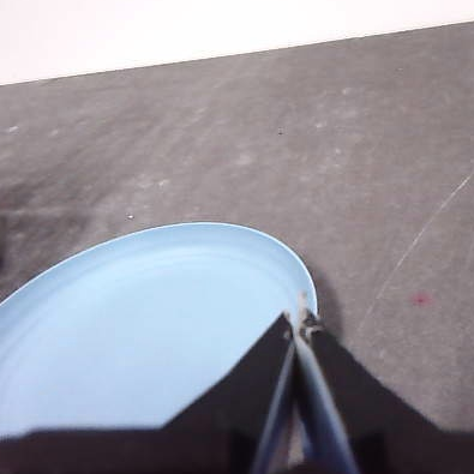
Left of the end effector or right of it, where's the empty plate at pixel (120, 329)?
left
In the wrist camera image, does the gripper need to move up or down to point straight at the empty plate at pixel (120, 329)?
down
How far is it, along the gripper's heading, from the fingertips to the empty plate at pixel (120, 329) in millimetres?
159 mm
